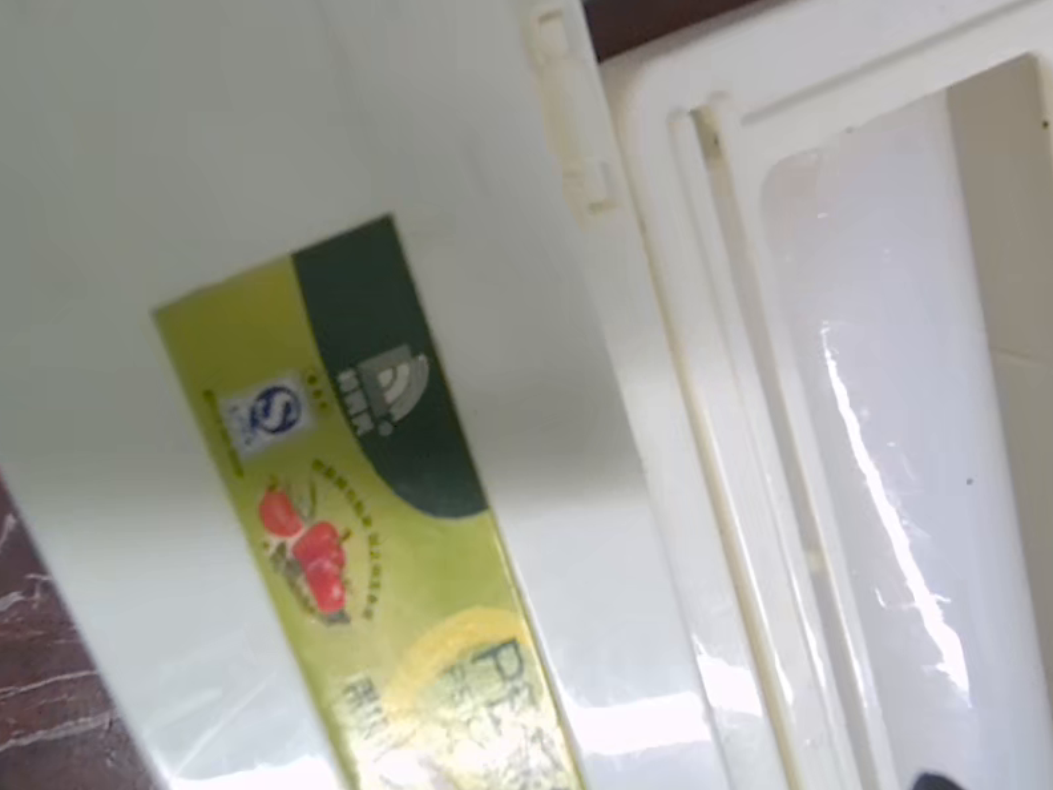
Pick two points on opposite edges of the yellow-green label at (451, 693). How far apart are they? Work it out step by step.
Actual size ≈ 3.0 cm
Endpoints: (329, 737), (542, 662)
Size in pixels = √((542 - 329)² + (737 - 662)²) = 226 px
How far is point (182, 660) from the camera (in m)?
0.111
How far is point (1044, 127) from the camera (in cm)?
14.8
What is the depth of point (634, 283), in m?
0.128
